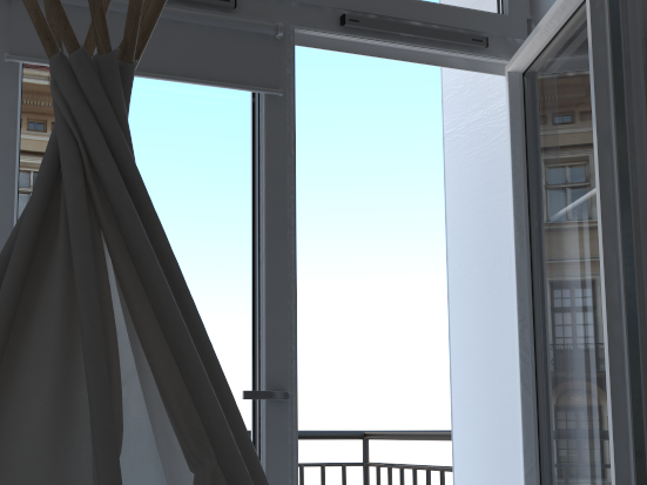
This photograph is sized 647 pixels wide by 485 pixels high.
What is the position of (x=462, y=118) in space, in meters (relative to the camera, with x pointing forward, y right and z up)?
(2.75, 0.36, 0.32)

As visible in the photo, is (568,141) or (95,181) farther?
(568,141)

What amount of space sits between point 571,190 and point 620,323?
0.37 m

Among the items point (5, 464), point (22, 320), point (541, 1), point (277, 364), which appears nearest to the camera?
point (5, 464)

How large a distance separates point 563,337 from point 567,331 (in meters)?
0.03

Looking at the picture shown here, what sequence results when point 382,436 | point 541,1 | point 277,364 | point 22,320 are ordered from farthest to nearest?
point 382,436 > point 541,1 > point 277,364 > point 22,320

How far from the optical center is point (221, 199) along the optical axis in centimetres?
210

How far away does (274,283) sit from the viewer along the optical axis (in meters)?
2.10

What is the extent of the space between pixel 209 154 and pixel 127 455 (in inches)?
38.4

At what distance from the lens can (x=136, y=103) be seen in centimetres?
205

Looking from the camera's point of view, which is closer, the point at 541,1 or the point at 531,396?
the point at 531,396

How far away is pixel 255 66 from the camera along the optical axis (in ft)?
7.06

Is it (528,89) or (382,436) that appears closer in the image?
(528,89)

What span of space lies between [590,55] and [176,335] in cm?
110

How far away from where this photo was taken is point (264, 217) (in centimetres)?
212

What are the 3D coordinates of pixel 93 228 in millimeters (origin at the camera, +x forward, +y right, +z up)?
(1113, -249, 15)

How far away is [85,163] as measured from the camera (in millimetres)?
1132

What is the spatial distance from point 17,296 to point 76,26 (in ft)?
3.51

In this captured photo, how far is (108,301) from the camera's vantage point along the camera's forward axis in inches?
42.1

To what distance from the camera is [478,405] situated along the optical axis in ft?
8.49

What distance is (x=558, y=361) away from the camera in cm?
213

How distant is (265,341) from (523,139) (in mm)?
766

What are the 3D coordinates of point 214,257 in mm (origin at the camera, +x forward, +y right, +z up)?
(2068, -218, -31)
